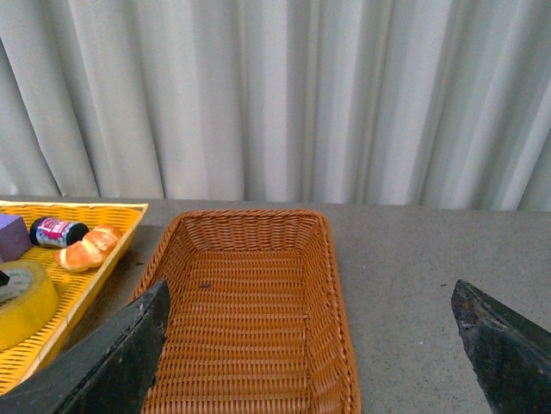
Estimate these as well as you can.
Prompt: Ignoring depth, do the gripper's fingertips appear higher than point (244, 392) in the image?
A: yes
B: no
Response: A

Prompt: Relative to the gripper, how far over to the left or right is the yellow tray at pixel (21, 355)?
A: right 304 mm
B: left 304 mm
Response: B

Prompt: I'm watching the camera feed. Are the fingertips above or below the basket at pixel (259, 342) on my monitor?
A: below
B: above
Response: B

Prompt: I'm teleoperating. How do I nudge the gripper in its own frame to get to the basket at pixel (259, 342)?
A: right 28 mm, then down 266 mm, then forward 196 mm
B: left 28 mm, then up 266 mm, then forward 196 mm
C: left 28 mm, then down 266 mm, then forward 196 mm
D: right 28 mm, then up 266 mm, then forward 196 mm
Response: C

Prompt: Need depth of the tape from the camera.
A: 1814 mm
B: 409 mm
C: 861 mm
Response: B

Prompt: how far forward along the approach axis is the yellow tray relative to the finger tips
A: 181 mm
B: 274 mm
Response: A

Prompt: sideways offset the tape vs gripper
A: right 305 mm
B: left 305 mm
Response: B

